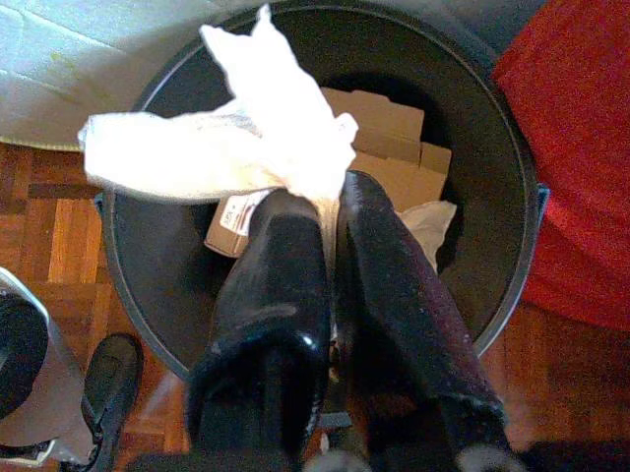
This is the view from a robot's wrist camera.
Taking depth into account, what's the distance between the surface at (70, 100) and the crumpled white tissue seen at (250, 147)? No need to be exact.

468 mm.

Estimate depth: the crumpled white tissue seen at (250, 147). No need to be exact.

82 mm.

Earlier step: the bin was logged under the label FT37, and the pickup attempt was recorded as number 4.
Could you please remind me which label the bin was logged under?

The bin was logged under the label FT37.

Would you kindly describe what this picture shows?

The picture looks down past a black two-fingered gripper with a crumpled white tissue at its tips, above a dark round bin with cardboard inside, on a wooden floor.

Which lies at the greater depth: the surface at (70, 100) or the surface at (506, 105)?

The surface at (70, 100).

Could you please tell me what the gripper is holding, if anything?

The gripper is holding a crumpled white tissue.

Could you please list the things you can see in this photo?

I can see a dark round bin, cardboard pieces, a crumpled white tissue, black gripper fingers, a black shoe, red fabric and a wooden floor.

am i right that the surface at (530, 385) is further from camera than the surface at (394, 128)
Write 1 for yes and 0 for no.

1

